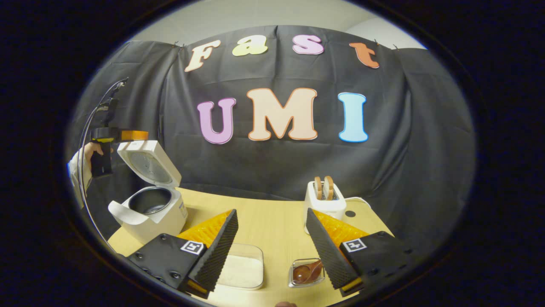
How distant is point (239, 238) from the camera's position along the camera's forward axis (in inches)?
16.25

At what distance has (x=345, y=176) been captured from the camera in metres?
0.70

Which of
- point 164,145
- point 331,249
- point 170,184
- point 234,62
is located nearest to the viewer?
point 331,249

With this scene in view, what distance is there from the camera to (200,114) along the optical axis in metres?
0.73

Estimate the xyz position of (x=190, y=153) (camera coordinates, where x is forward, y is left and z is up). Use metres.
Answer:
(0.790, 0.544, 0.027)

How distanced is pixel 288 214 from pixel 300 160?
1.092 ft

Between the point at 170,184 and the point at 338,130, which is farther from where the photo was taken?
the point at 338,130

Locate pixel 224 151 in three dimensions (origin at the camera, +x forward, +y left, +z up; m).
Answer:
(0.780, 0.290, 0.039)

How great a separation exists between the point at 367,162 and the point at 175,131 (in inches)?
48.63

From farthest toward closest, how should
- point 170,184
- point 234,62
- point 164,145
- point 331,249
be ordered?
point 164,145 → point 234,62 → point 170,184 → point 331,249

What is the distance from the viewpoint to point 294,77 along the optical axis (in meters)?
0.65

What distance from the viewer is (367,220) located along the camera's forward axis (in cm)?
46.1

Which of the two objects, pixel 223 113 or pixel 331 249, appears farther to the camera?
pixel 223 113

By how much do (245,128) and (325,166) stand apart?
510mm

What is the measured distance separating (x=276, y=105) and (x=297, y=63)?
1.127 feet

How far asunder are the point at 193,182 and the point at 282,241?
73.9 cm

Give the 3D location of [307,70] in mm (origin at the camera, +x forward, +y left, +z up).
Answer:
(628, -199, 567)

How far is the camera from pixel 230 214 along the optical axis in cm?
12.3

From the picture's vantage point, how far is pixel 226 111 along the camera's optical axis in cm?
70.8

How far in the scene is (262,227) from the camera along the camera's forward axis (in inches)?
19.17

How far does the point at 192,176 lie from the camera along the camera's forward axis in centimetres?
82.4

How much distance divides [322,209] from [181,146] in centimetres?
91.0
